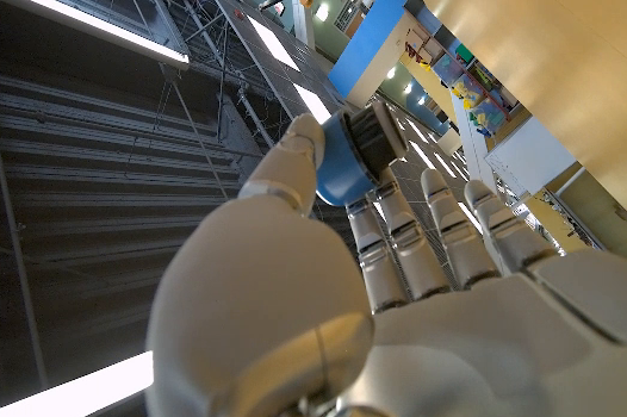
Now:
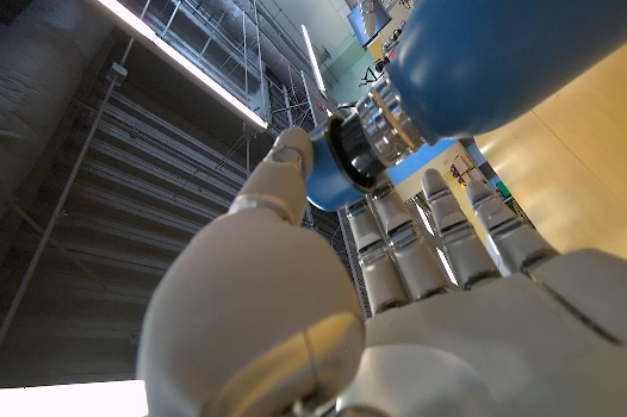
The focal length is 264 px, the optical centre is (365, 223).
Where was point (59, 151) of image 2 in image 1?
out of view
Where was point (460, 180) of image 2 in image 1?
[418, 59]
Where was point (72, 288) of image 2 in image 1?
[74, 294]
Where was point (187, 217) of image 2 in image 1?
[149, 191]
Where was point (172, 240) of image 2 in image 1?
[146, 218]
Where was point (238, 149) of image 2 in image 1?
[169, 99]
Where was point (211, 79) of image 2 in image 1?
[94, 17]
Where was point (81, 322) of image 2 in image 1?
[101, 318]
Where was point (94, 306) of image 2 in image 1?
[106, 302]
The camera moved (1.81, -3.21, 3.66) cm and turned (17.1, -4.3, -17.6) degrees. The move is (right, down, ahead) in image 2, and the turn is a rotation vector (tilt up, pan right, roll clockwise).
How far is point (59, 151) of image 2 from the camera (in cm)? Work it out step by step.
Match in image 1: out of view, so can't triangulate
Depth by eye ≈ 208.6 cm
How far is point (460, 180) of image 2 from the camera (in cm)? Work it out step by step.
Match in image 1: (418, 59)
Lens distortion: small, but non-square pixels can throw off triangulation
Depth by eye ≈ 600.6 cm
